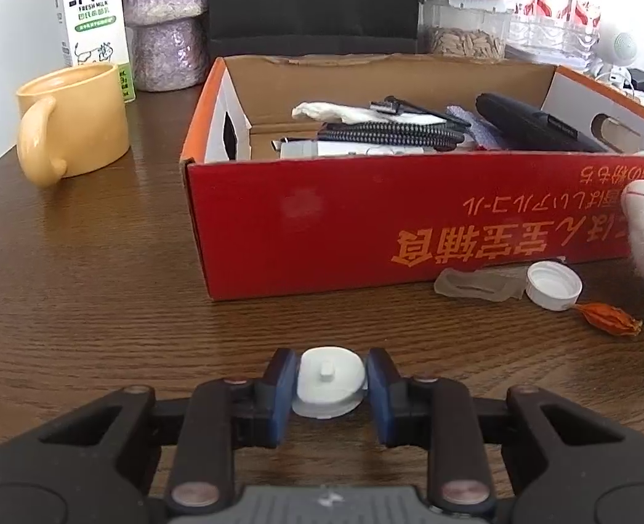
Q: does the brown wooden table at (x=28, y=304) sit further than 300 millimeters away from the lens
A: no
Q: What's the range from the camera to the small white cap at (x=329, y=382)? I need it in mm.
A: approx. 136 millimeters
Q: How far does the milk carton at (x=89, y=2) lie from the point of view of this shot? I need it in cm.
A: approx. 41 centimeters
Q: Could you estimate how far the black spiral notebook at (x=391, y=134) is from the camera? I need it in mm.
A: approx. 232 millimeters
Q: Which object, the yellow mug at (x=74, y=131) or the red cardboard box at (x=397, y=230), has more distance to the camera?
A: the yellow mug
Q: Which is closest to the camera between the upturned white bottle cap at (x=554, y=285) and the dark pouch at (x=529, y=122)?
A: the upturned white bottle cap
